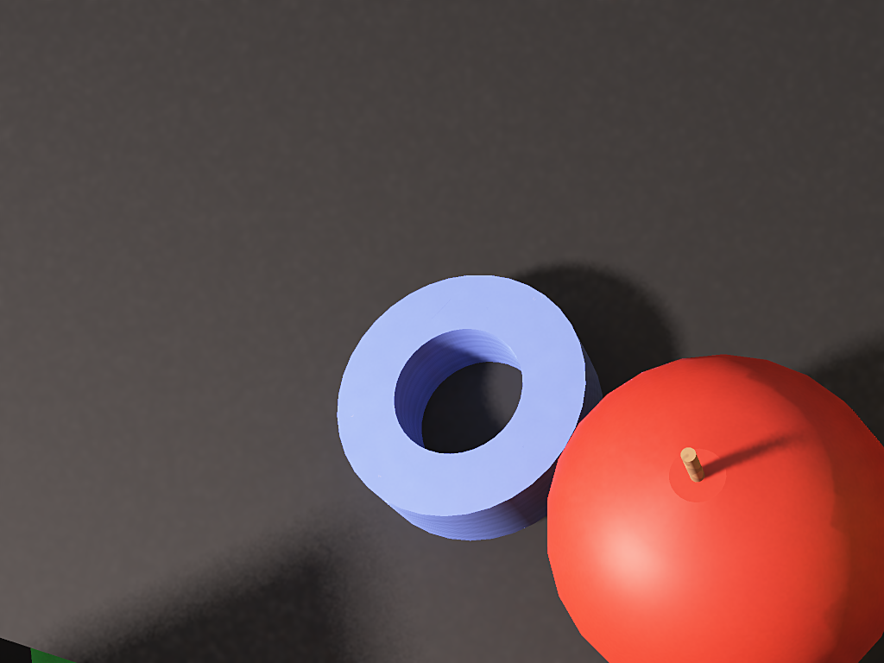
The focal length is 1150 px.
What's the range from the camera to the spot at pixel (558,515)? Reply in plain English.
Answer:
Roughly 214 mm from the viewpoint.
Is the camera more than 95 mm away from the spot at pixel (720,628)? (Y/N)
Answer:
Y.
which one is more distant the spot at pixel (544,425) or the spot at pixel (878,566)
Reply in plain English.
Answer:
Looks like the spot at pixel (544,425).
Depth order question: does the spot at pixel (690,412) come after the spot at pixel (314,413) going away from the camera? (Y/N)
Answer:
N.
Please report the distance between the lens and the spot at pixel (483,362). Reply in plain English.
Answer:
Approximately 293 mm.
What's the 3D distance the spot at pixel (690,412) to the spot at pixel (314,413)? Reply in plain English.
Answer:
They're about 127 mm apart.
